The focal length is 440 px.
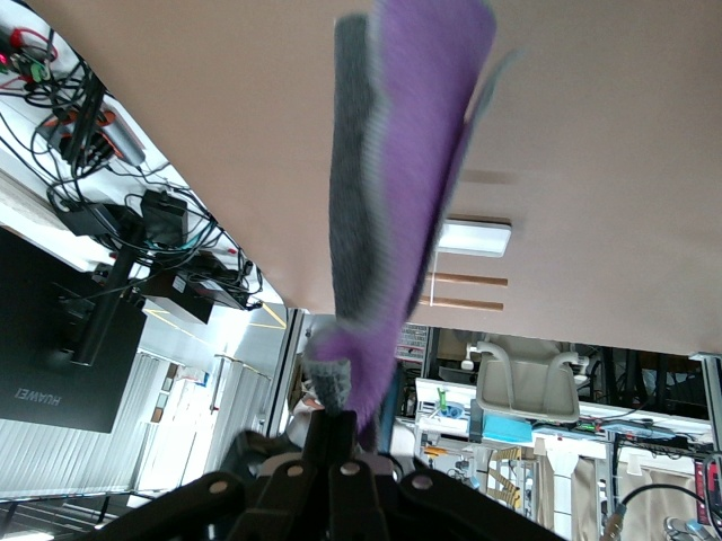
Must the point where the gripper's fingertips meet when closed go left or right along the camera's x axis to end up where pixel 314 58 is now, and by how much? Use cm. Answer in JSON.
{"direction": "left", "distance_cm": 4.3}

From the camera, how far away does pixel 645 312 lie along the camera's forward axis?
2.752 feet

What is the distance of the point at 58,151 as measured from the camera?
2.310 feet

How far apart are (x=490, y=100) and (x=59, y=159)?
775mm

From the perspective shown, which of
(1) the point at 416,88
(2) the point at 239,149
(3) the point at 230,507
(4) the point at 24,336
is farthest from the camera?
(4) the point at 24,336

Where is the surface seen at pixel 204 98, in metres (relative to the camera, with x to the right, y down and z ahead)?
(-0.203, -0.222, 0.553)

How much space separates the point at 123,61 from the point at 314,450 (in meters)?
0.571

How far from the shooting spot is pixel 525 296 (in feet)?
2.840

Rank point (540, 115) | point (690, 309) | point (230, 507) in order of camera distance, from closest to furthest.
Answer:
point (230, 507) → point (540, 115) → point (690, 309)

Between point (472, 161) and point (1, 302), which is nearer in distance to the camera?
point (472, 161)

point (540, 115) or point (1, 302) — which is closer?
point (540, 115)

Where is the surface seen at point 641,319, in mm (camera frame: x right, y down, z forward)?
(555, 95, 866)

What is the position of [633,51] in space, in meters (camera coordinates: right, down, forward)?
(0.244, -0.201, 0.392)

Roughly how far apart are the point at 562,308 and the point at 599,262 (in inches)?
7.61

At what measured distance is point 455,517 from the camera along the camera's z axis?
9.5cm

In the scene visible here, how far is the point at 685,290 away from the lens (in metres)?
0.740

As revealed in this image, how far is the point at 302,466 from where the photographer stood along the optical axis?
0.118 metres

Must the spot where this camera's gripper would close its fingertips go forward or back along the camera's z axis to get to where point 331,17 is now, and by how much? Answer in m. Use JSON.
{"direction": "forward", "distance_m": 0.258}

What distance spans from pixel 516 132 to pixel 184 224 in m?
0.694

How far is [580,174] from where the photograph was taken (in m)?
0.541

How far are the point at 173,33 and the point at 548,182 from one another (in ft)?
1.575

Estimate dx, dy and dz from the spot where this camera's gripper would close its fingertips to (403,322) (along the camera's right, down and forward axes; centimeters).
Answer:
(2.6, -4.0, 0.6)

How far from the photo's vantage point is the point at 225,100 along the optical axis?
550 mm

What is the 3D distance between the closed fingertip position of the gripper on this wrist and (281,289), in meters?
0.949

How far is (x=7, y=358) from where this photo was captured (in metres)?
0.847

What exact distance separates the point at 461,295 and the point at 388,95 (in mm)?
783
